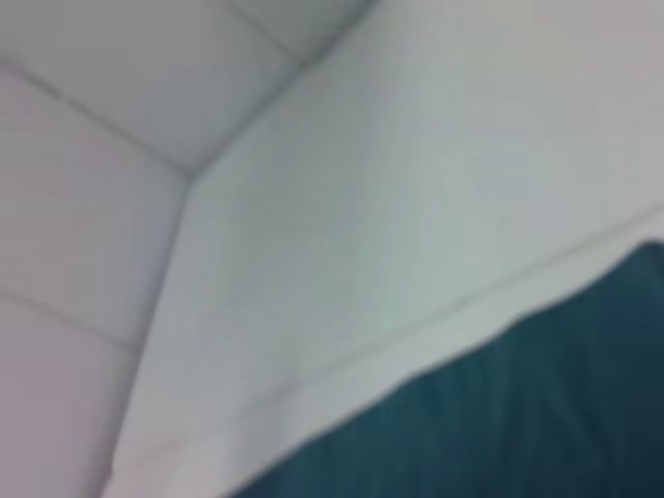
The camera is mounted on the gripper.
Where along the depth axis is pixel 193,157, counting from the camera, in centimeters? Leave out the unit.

121.7

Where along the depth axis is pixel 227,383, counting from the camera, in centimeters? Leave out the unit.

74.2

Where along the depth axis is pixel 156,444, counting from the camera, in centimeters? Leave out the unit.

82.6

